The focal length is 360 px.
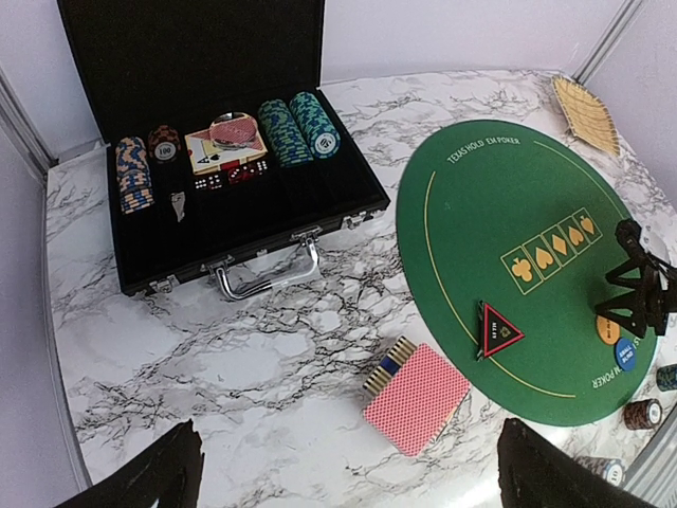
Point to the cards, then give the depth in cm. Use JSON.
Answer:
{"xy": [418, 397], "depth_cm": 29.8}

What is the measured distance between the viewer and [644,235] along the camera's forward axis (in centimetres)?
31.6

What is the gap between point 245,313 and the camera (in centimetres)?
34.4

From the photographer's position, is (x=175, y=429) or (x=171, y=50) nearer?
(x=175, y=429)

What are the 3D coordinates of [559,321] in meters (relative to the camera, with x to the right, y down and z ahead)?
(0.270, 0.076, 0.392)

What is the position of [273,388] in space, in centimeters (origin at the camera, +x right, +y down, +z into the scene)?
(-6.7, 12.0, 31.7)

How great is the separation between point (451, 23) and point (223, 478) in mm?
702

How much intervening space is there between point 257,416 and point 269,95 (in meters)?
0.378

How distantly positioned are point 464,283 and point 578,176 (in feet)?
1.129

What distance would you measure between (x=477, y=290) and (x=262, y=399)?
10.30 inches

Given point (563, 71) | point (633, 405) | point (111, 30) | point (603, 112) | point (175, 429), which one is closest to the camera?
point (175, 429)

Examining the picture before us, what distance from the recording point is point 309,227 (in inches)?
14.25

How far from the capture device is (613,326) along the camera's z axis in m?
0.400

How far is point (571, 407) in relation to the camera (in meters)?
0.345

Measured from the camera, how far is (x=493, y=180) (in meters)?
0.473

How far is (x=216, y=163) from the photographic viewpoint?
0.382m

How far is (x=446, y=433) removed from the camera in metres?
0.320

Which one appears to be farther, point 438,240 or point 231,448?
point 438,240
